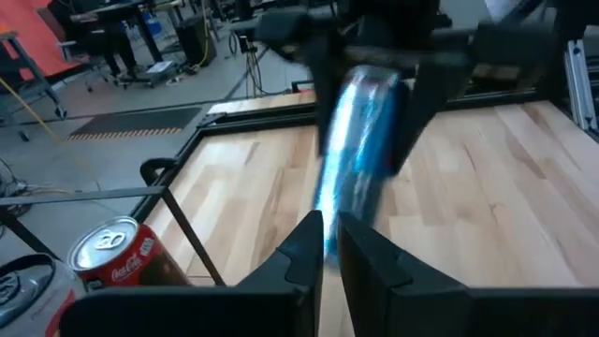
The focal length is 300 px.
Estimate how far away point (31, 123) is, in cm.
356.5
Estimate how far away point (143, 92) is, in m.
3.819
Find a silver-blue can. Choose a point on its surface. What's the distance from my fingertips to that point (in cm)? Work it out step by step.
Where the fingertips would meet: at (330, 224), depth ≈ 11.0 cm
Silver-blue can: at (367, 120), depth ≈ 19.0 cm
Ahead = object depth − fingertip depth = 19.0 − 11.0 = 8.0 cm
Right of the fingertips ≈ 3.1 cm
Down from the fingertips ≈ -5.1 cm
Straight-line distance = √(ahead² + right² + down²) = √(8.0² + 3.1² + (-5.1)²) = 10.0 cm
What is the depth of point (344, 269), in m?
0.089
